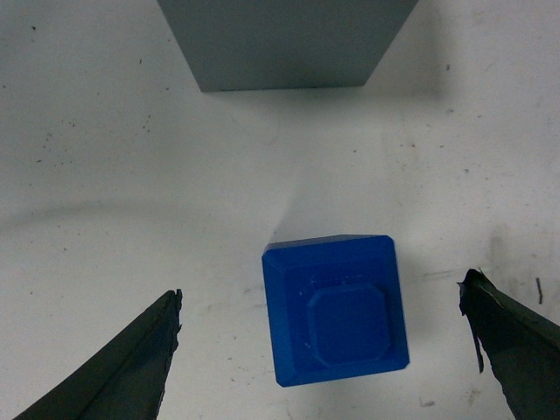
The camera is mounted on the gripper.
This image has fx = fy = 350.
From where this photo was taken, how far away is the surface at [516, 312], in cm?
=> ~8.3 centimeters
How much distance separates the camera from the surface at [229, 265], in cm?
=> ~18.5 centimeters
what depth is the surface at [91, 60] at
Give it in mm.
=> ~183 millimeters
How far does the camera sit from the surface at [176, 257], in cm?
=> ~18.3 centimeters
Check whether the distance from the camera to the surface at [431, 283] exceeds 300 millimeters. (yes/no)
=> no
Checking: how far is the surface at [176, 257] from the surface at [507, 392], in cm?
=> ~14.9 centimeters
